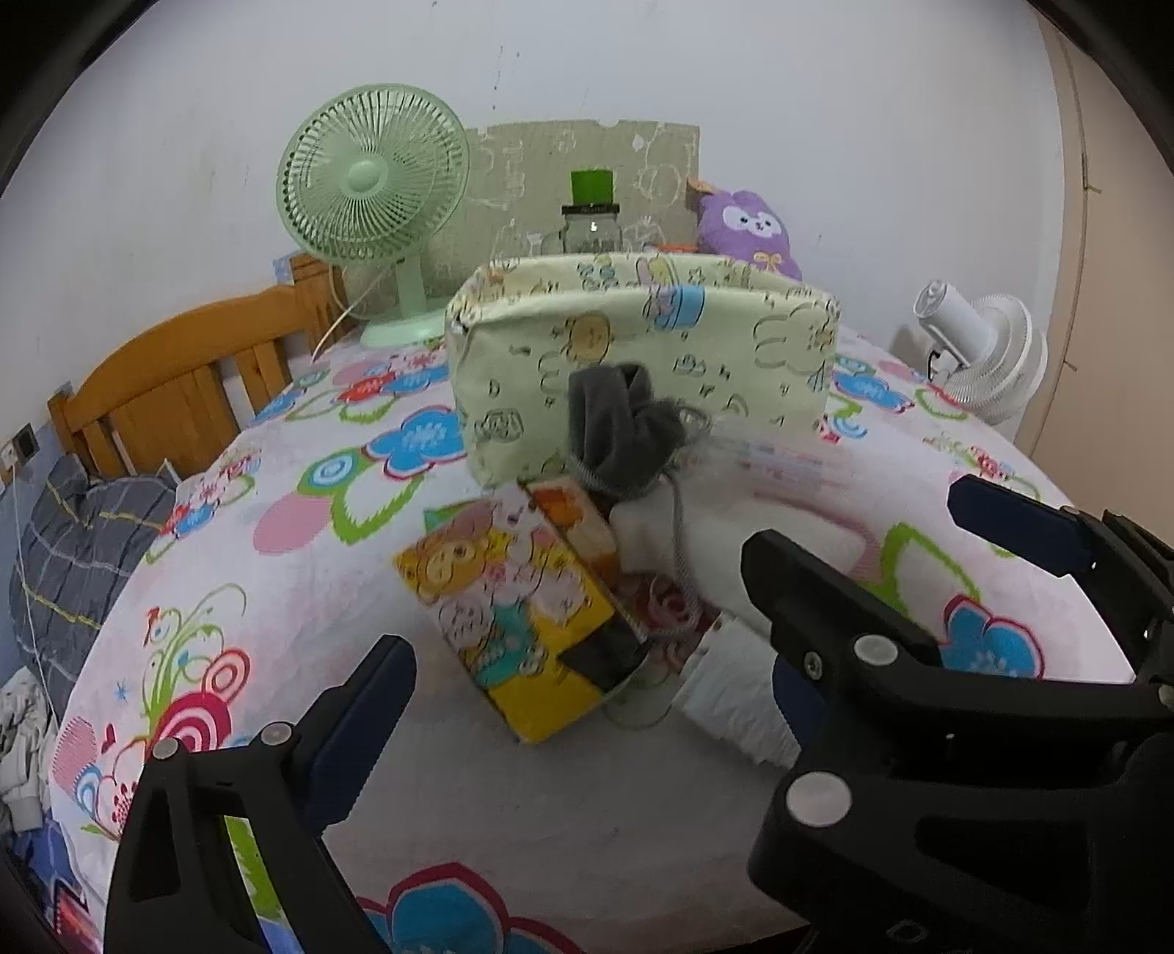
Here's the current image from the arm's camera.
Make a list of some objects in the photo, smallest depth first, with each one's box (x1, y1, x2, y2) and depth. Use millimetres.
white cloth roll: [672, 613, 800, 768]; 126 mm
yellow cartoon box: [395, 484, 646, 743]; 126 mm
cartoon fabric storage basket: [446, 252, 839, 485]; 193 mm
glass jar: [541, 203, 622, 255]; 464 mm
purple plush toy: [698, 191, 802, 281]; 505 mm

